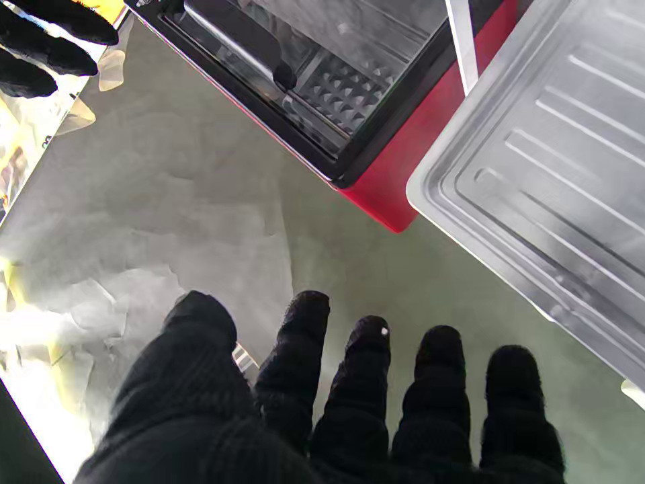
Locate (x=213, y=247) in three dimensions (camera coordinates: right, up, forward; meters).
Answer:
(-0.223, -0.013, 0.768)

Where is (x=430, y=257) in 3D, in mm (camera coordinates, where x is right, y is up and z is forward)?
(187, -27, 628)

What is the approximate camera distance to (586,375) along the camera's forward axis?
1.708 ft

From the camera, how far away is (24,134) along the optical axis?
4.793 feet

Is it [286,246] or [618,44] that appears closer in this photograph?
[618,44]

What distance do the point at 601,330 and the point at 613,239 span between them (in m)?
0.040

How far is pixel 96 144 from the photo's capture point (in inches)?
35.99

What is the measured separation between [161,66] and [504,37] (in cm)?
81.5

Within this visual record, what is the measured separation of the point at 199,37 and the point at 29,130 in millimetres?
1504

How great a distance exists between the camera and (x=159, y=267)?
0.813m

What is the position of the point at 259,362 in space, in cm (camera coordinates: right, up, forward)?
(-12.2, -23.3, 70.4)

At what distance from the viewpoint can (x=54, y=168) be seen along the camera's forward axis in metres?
0.957

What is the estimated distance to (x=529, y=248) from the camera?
0.171 metres

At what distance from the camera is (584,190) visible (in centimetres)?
16.1

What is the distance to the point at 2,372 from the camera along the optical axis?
958mm

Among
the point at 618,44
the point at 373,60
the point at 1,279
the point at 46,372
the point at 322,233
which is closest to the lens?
the point at 618,44

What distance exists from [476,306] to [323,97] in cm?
40.5

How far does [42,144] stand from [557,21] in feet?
5.580

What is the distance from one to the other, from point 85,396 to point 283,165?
694mm

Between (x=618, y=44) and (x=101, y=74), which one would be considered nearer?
(x=618, y=44)

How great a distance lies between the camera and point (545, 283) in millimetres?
166

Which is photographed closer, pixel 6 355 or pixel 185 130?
pixel 185 130

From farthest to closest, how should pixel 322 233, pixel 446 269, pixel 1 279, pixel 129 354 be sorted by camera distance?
pixel 1 279
pixel 129 354
pixel 322 233
pixel 446 269
